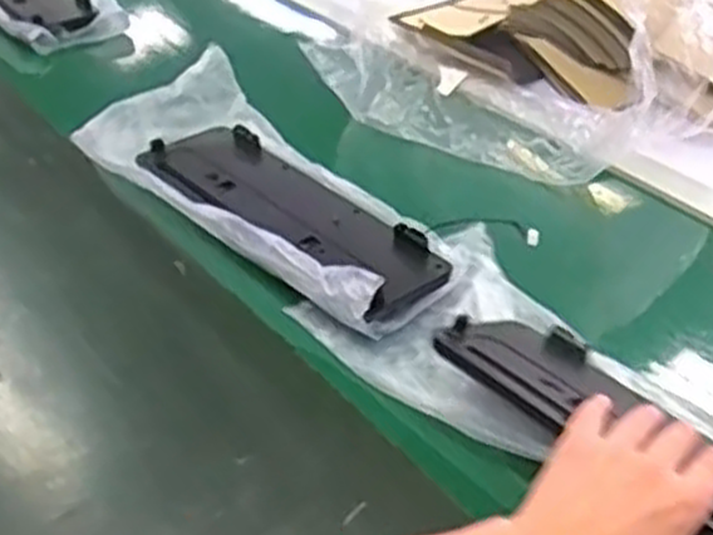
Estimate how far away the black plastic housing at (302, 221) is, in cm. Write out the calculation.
Edge pixels: (182, 139), (417, 300)
True size ≈ 25.9 cm
Size in the image = sqrt((417 - 182)^2 + (300 - 139)^2) = 285 px
Focal length ≈ 960 px
Depth = focal length * true size / size in the image = 960 * 25.9 / 285 = 87.2 cm
